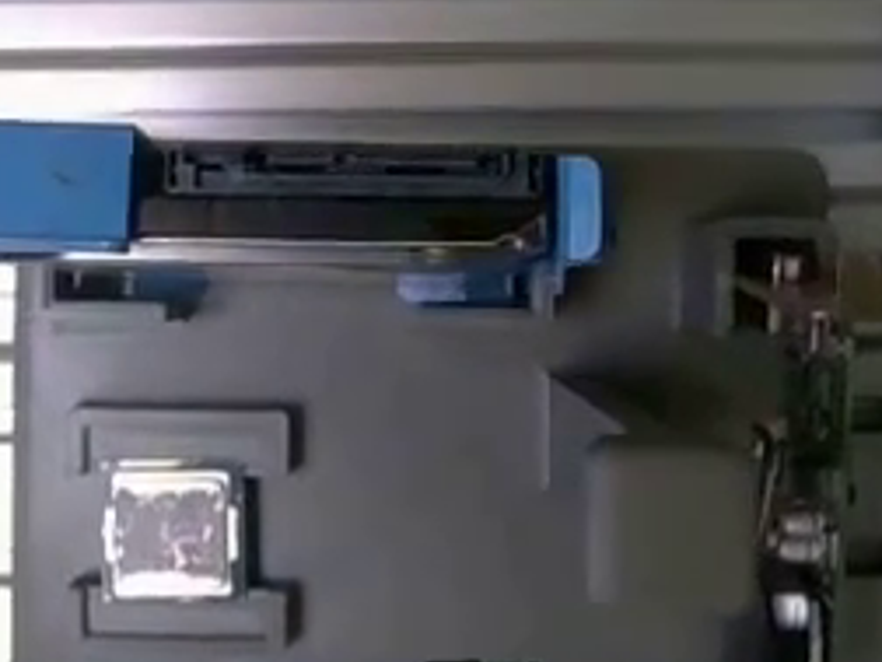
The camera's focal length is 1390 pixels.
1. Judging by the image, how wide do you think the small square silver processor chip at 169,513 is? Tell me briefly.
Something like 3.4 cm.
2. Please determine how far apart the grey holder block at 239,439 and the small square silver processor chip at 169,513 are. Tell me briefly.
Best guess: 2.6 cm.
